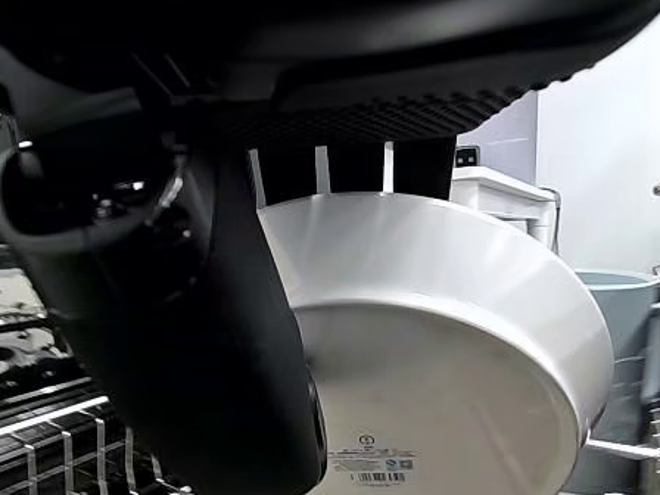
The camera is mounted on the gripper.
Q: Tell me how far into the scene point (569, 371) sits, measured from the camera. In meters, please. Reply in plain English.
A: Point (569, 371) appears at a camera distance of 0.120 m.
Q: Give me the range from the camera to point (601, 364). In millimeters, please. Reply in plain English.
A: The distance between the lens and point (601, 364) is 136 mm.
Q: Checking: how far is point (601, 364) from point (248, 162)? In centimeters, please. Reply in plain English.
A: The Euclidean distance from point (601, 364) to point (248, 162) measures 12.5 cm.
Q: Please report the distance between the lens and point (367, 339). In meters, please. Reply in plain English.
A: The z-distance from the camera to point (367, 339) is 0.105 m.
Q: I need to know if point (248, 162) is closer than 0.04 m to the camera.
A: No
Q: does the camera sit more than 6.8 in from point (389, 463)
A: No
